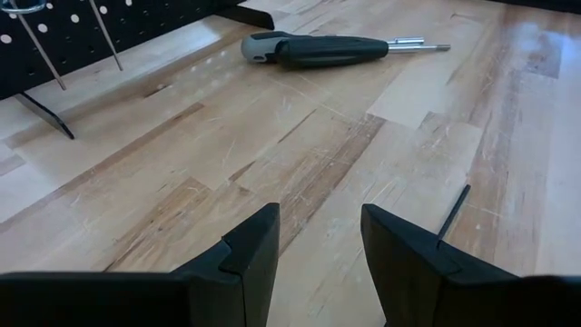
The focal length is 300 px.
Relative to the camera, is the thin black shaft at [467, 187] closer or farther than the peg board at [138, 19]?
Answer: Closer
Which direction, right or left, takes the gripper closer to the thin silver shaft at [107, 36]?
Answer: Left
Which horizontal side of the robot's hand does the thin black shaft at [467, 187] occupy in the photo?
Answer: Right
